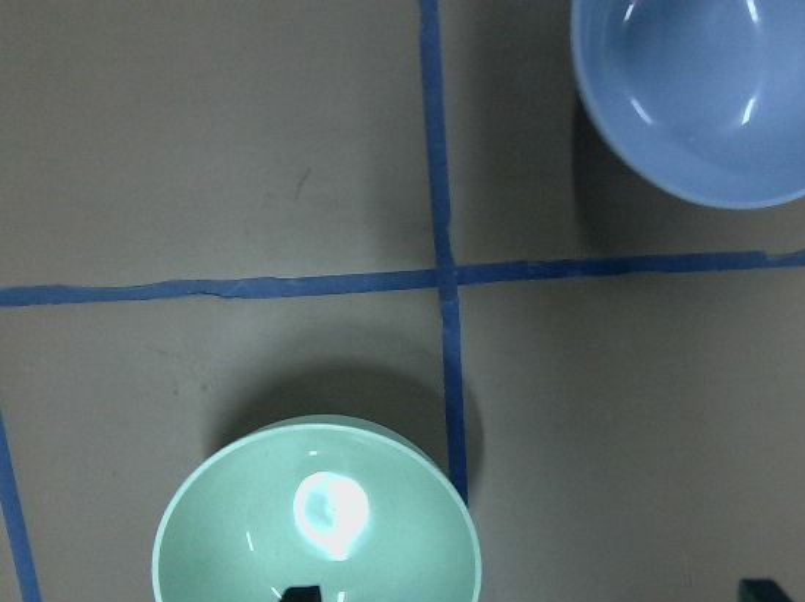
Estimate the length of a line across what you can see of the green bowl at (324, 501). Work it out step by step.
True size ~ 14.7 cm
Edge pixels: (163, 517), (478, 594)
Size in the image = sqrt((478 - 163)**2 + (594 - 517)**2) = 324 px
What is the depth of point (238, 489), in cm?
34.5
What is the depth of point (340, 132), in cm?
33.7
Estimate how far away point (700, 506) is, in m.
0.41
